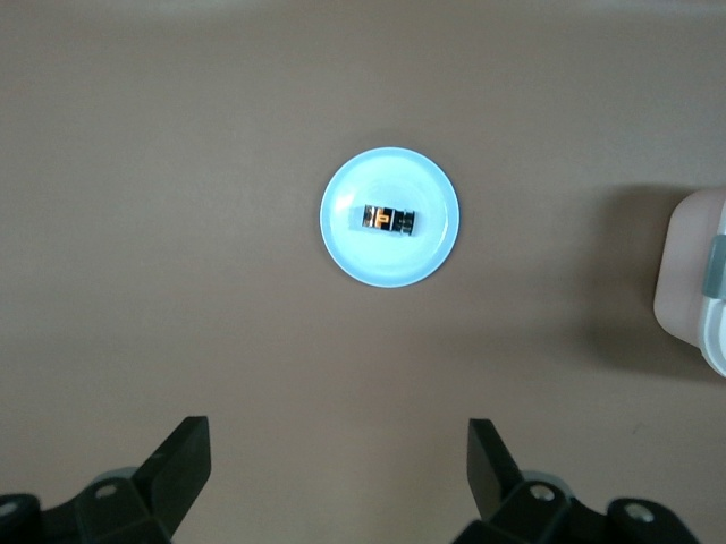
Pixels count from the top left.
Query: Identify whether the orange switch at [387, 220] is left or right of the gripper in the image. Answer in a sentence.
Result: Aligning the TCP with the orange switch at [387, 220] requires a shift to the right.
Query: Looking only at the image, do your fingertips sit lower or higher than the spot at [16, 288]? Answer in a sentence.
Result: The fingertips are lower in the image.
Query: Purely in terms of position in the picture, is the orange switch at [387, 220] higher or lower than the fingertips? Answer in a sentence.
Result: The orange switch at [387, 220] is higher in the picture.
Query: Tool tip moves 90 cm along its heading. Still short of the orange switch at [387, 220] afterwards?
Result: No.
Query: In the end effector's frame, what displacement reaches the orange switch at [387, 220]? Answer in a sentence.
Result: In the gripper frame, the offset from the fingertips to the orange switch at [387, 220] is 3.7 cm to the right, 9.9 cm up and 41.8 cm forward.
